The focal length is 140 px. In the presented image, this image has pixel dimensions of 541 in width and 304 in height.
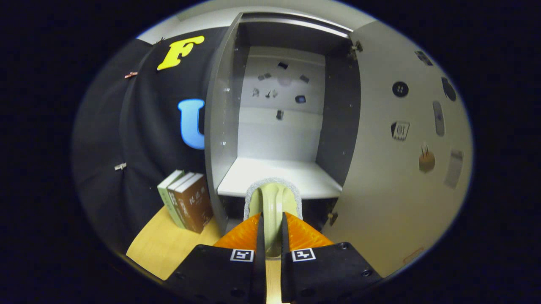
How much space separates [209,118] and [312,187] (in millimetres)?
333

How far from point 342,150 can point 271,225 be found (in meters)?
0.361

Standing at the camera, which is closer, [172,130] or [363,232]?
[363,232]

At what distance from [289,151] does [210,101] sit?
16.34 inches

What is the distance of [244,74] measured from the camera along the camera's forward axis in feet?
1.551

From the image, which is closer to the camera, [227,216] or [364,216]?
[364,216]

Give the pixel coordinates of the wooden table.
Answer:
(163,242)

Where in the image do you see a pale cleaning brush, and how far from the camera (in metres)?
[272, 202], 0.144 metres

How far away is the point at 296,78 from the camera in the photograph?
493 millimetres

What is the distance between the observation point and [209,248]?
63mm

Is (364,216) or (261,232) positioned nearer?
(261,232)

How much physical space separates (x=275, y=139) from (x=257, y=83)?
0.285 m

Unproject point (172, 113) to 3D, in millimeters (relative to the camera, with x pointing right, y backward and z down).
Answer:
(-557, -579, -280)

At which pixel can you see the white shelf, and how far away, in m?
[283, 168], 0.503 m

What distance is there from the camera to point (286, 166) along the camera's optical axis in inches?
20.51

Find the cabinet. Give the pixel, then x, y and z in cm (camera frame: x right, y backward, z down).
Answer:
[279,139], at (2.7, -56.8, -8.3)

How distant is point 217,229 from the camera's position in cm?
50.4

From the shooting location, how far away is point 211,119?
0.247 m

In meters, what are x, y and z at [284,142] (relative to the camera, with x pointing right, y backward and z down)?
(0.048, -0.572, -0.072)

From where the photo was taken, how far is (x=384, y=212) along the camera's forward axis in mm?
192

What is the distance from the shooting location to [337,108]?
416 mm
